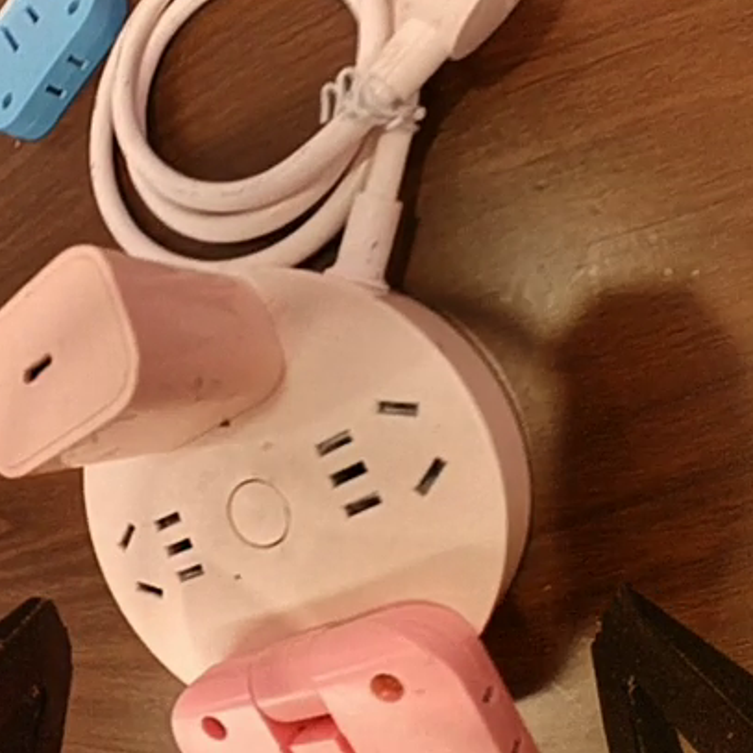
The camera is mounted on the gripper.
Query: If a robot asked for the item further left, in the camera's view, chose wrongly, which did it take, the blue adapter or the round pink socket?
Result: The round pink socket.
Query: If the blue adapter were put where the round pink socket is and the round pink socket where the blue adapter is, would the round pink socket be moving toward the camera?
Result: No.
Query: As the wrist camera sees it, which direction, right or left, brings the gripper toward contact with the blue adapter?
Result: Left.
Query: For a loop over y counting up from 0 in top-left-origin pixel coordinates, which is reached first, the blue adapter or the round pink socket?
Result: The blue adapter.
Query: With y measured upward from the image's bottom edge, is the y of the blue adapter less than the y of the round pink socket?
Result: No.
